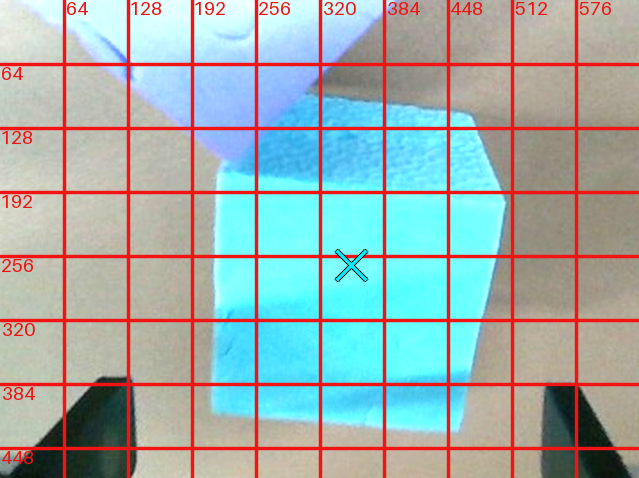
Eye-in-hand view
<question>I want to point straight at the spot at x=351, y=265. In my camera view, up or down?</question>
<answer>The gripper, to aim squarely at the spot at x=351, y=265, must move in the image up.</answer>
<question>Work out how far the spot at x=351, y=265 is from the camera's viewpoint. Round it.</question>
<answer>In camera coordinates, the spot at x=351, y=265 has a depth of 0.14m.</answer>
